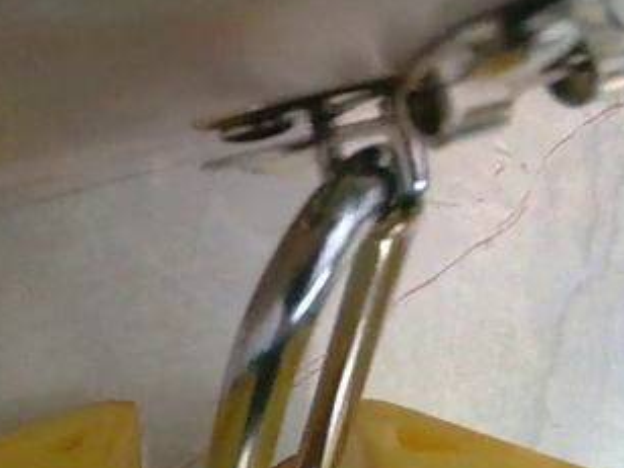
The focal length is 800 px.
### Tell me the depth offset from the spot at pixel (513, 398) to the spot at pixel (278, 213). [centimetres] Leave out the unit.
-2.0

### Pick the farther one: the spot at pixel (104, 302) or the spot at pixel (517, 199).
spot at pixel (517, 199)

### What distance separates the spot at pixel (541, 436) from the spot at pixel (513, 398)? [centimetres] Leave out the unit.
0.8

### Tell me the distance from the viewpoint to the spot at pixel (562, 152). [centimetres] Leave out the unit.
14.8

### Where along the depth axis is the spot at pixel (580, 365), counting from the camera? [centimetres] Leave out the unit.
14.3

